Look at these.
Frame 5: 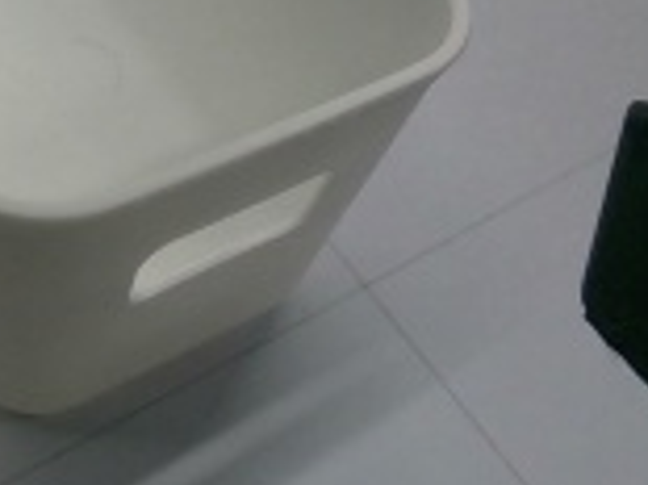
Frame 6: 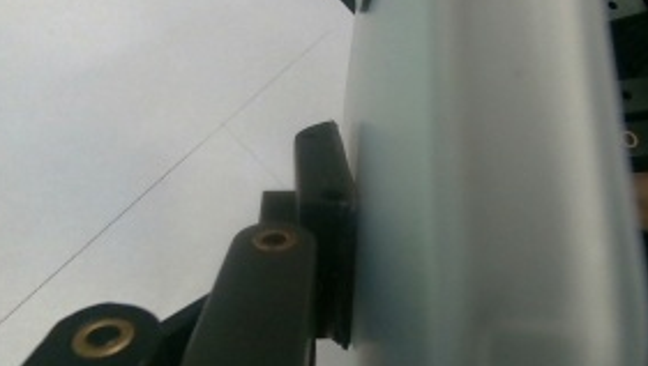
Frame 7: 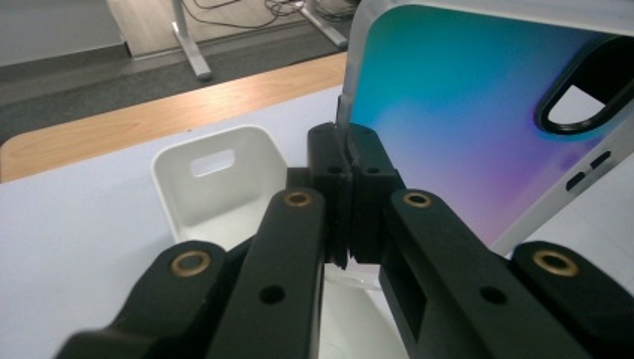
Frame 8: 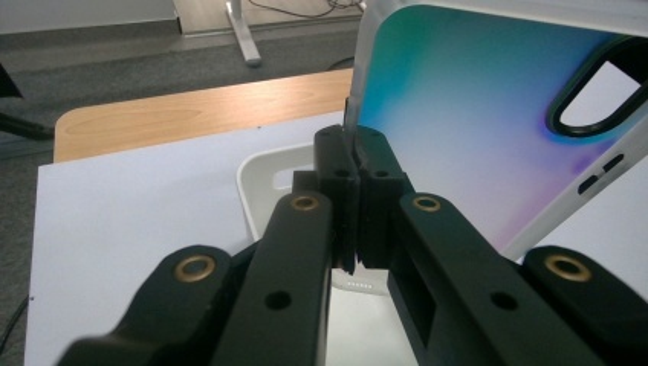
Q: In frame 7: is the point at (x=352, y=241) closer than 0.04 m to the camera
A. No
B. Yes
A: A
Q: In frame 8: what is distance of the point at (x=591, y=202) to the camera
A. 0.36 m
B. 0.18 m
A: A
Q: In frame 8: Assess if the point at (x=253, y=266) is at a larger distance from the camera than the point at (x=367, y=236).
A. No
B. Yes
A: A
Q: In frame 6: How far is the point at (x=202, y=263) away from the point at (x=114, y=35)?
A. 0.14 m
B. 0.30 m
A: A
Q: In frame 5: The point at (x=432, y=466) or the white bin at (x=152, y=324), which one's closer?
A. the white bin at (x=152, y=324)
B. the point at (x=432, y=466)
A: A
